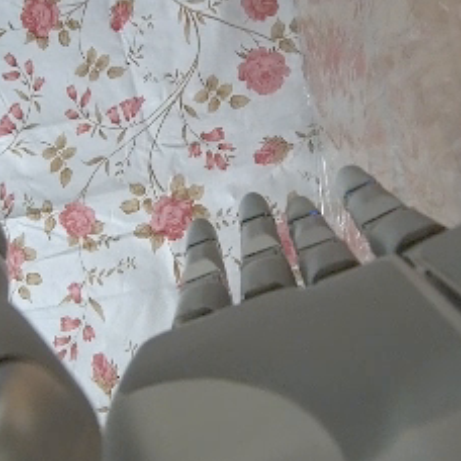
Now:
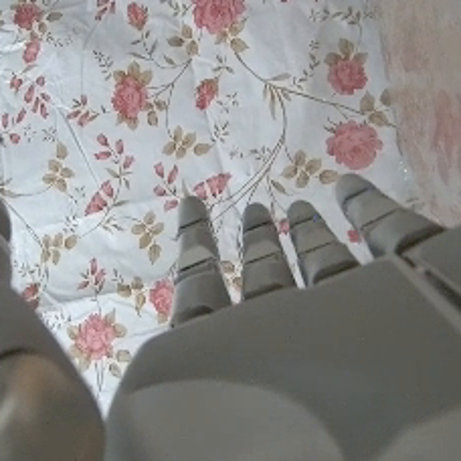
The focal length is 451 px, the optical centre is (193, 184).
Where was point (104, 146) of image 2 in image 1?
[12, 66]
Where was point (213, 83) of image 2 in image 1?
[128, 4]
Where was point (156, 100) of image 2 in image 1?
[68, 18]
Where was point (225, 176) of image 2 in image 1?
[138, 100]
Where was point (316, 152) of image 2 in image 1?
[227, 77]
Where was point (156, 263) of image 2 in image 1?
[67, 187]
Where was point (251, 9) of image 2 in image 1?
out of view
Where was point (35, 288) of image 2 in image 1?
out of view
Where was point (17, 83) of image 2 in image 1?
out of view
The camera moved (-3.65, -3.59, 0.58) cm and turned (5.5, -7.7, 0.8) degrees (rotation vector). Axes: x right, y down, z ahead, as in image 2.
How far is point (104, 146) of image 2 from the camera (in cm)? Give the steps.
In image 1: (12, 66)
Lens distortion: small, but non-square pixels can throw off triangulation
Depth by eye ≈ 69.6 cm
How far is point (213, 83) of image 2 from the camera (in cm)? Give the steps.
In image 1: (128, 4)
Lens distortion: small, but non-square pixels can throw off triangulation
Depth by eye ≈ 66.3 cm
